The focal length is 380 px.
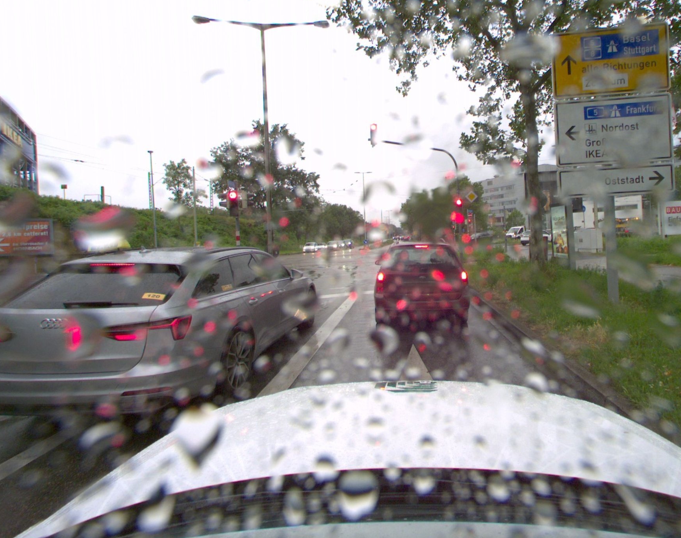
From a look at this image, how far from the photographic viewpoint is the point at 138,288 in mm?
3374

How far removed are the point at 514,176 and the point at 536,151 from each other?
1.98 ft

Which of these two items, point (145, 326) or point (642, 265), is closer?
point (145, 326)

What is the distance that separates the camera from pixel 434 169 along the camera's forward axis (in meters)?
16.0

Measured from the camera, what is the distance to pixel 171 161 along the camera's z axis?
4898 cm

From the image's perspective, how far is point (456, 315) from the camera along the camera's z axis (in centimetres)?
622

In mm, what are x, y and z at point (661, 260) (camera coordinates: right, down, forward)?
(12022, -241, 12524)

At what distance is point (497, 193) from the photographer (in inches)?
266

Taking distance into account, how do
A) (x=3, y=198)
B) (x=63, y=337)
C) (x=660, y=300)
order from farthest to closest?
1. (x=3, y=198)
2. (x=660, y=300)
3. (x=63, y=337)

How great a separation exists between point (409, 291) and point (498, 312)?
1.99 m

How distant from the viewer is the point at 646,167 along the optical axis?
5.73 m

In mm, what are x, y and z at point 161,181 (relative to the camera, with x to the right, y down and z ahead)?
(-21259, -10734, 49914)

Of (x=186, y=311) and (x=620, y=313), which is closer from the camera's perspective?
(x=186, y=311)

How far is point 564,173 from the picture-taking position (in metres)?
6.10

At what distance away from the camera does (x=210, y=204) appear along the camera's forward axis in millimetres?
67656

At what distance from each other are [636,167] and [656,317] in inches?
104

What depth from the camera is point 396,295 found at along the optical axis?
6181 mm

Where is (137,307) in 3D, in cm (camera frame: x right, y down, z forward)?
(-151, 28, 324)

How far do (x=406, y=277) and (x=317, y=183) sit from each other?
205 feet

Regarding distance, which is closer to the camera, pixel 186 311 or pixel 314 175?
pixel 186 311

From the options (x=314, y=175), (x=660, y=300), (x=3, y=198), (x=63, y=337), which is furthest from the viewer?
(x=314, y=175)

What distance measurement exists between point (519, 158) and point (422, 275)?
2899 millimetres

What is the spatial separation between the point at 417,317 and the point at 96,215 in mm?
41454
